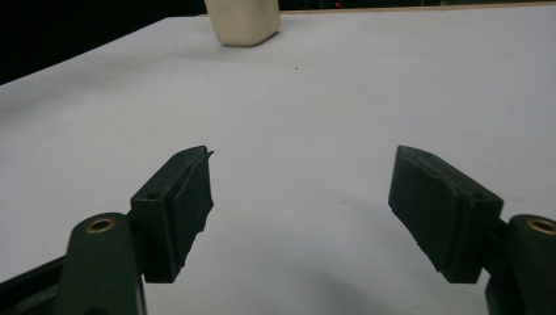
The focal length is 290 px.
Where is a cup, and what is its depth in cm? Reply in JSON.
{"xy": [243, 21], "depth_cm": 36.9}
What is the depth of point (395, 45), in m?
0.312
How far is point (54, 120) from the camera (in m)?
0.321
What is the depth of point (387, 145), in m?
0.189
